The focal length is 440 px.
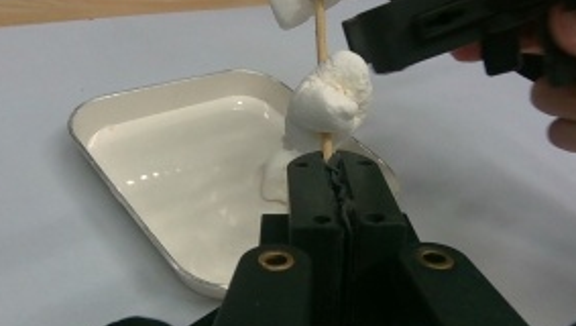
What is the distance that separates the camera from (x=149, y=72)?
32.7 cm

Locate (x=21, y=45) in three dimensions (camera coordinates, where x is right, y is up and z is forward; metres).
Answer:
(-0.188, 0.082, 0.312)

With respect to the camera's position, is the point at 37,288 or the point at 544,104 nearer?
the point at 37,288

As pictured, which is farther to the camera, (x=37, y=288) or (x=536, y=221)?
(x=536, y=221)

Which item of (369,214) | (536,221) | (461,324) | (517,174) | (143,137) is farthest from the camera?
(517,174)

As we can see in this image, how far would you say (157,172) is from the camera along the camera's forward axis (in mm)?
247

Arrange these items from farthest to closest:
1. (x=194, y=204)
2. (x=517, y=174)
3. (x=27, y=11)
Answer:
(x=27, y=11) → (x=517, y=174) → (x=194, y=204)

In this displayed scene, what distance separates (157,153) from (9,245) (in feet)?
0.298

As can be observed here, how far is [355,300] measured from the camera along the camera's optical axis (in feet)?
0.255

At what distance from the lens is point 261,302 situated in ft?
0.201

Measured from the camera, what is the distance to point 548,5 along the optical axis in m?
0.151

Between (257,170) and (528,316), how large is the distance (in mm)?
171

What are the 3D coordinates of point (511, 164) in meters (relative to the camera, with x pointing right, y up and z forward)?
(0.180, -0.001, 0.355)

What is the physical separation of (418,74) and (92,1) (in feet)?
1.071

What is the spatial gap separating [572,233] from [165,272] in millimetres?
273

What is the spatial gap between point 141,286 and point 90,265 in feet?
0.081

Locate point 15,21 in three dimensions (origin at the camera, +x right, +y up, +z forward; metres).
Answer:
(-0.227, 0.118, 0.369)

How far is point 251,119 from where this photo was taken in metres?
0.307

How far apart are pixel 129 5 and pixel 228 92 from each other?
0.197m

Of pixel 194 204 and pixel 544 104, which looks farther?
pixel 194 204

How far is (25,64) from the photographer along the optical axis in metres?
0.296

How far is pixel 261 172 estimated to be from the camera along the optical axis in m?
0.268

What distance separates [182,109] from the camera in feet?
0.972
